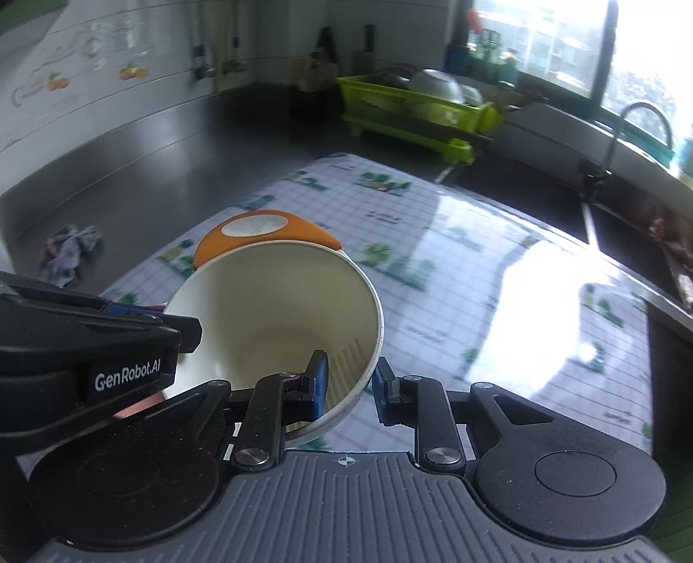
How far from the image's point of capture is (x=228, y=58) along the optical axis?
84.6 cm

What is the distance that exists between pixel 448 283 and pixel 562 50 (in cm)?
102.7

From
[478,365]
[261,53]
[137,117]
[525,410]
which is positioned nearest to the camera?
[525,410]

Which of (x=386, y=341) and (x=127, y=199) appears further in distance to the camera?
(x=127, y=199)

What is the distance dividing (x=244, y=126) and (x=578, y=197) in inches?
43.69

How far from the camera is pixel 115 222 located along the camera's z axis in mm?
536

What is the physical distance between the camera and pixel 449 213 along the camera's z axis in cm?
55.4

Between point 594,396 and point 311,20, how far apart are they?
1.342 metres

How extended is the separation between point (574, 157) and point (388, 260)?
0.869m

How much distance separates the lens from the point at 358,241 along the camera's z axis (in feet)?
1.606

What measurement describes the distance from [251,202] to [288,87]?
71.4 cm

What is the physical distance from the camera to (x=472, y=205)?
0.579m

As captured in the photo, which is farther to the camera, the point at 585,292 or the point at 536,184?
the point at 536,184

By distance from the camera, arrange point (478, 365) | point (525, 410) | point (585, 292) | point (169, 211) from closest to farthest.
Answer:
point (525, 410)
point (478, 365)
point (585, 292)
point (169, 211)

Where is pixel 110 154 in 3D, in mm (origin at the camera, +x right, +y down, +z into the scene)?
(-672, -377, 671)

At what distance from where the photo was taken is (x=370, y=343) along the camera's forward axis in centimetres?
13.3

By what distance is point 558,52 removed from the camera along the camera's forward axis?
0.703 meters

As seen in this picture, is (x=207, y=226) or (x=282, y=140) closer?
(x=207, y=226)

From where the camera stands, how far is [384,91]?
2.511ft

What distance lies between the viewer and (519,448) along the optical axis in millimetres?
56

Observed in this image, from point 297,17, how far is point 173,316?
119.7 centimetres

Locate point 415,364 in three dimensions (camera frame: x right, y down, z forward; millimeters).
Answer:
(73, 83, 345)

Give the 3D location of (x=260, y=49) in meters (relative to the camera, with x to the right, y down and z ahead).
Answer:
(-0.323, -0.878, 0.920)
